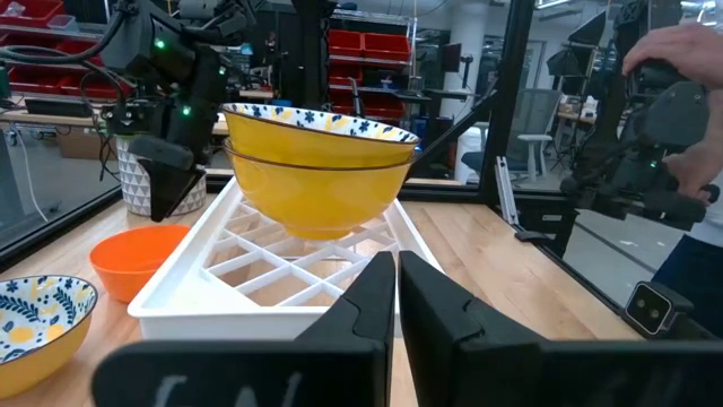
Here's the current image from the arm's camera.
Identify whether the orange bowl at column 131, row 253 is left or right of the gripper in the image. Left, that's it.
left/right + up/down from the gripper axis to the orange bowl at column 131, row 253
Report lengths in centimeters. Move the gripper 28.8 centimeters to the left and 14.4 centimeters down.
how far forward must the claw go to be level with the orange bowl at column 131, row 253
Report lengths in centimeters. About 28.9 centimeters, forward only.
